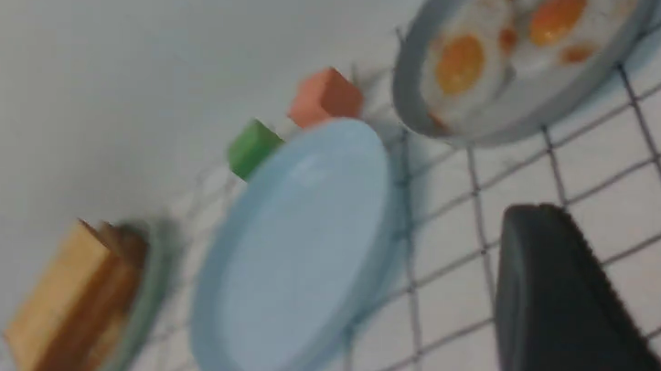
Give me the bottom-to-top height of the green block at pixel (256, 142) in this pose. 3.8 centimetres
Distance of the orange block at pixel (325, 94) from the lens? 59.0 centimetres
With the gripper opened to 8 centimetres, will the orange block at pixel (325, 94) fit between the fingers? yes
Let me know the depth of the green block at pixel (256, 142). 61.9 centimetres
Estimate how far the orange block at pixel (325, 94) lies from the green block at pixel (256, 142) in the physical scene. 6.9 centimetres
